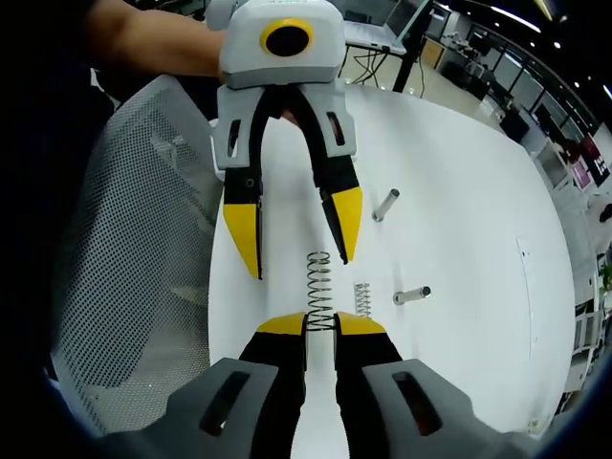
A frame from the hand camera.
From the look of it, the surface at (343,120) is 5 in from the camera.
From the look of it, the surface at (454,367) is 7 in from the camera.
From the look of it, the small spring at (362,299) is 8 in from the camera.
From the look of it, the pin at (411,295) is 7 in from the camera.
From the look of it, the surface at (308,95) is 4 in from the camera.
